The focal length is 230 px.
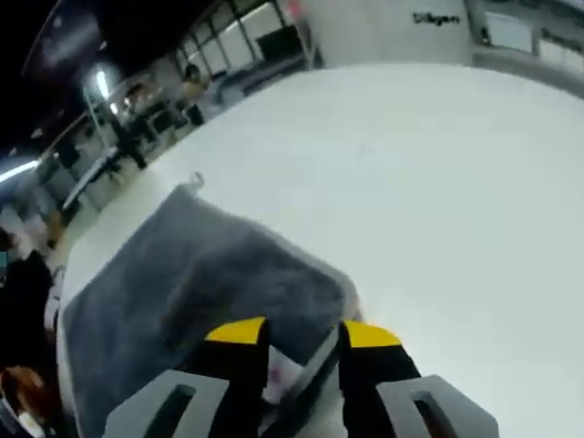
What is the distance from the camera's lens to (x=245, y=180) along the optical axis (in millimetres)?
334

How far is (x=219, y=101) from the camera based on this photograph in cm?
218.7

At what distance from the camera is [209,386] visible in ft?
0.182

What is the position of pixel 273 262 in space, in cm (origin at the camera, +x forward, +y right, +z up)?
(18.5, -1.5, -3.4)

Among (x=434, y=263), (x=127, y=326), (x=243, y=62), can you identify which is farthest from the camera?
(x=243, y=62)

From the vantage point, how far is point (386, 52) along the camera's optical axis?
6.025 feet

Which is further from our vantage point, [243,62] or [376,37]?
[243,62]

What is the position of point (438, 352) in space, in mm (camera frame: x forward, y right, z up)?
(105, 88, -81)

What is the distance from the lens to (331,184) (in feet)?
0.837

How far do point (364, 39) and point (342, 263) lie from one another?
2642 mm

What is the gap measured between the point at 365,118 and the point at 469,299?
323 mm

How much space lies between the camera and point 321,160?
0.299 meters

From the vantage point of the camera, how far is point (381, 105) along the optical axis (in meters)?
0.372

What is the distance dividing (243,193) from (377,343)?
0.261 metres

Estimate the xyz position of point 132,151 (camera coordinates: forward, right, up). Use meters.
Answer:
(0.705, -0.596, 0.248)

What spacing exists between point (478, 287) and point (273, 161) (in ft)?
1.003

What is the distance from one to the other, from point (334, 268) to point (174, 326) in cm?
14.5

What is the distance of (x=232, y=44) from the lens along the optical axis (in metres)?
3.601

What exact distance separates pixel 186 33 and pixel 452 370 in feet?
20.597

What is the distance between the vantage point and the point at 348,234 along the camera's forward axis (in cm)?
19.8

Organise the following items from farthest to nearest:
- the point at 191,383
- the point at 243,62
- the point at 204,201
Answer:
the point at 243,62
the point at 204,201
the point at 191,383

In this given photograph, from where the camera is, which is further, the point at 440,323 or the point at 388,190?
the point at 388,190

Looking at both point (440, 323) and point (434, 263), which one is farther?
point (434, 263)
